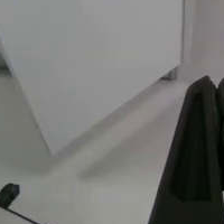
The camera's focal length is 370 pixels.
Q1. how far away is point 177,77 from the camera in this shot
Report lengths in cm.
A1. It's 101.9 centimetres away.

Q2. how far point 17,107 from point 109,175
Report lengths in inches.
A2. roughly 13.1 inches

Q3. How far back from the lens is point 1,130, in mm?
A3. Around 986 millimetres.

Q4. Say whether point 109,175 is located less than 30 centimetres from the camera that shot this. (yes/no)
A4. no

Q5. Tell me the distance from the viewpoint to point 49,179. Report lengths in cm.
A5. It's roughly 86.8 centimetres from the lens.

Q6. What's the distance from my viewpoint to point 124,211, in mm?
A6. It's 787 millimetres away.

